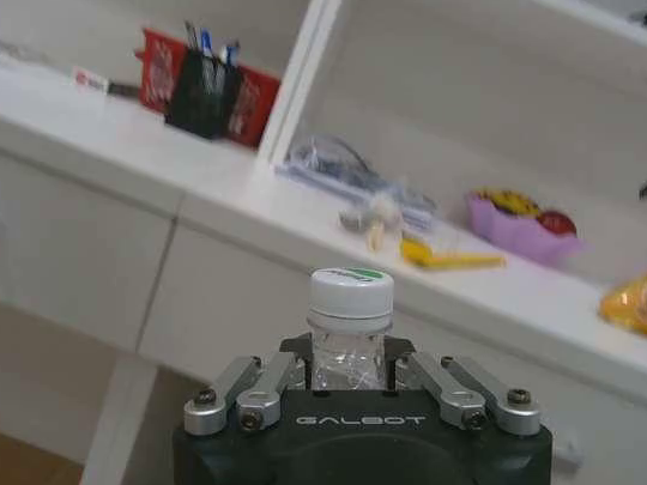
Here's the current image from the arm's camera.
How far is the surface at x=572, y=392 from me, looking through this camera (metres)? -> 0.381 metres
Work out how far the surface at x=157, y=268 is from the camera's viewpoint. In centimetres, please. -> 37.9 centimetres
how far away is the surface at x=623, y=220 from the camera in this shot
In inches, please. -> 34.1 inches
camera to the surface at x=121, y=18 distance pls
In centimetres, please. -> 88.3 centimetres
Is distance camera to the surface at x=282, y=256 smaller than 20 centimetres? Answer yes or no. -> no
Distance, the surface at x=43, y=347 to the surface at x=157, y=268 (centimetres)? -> 82.7 centimetres
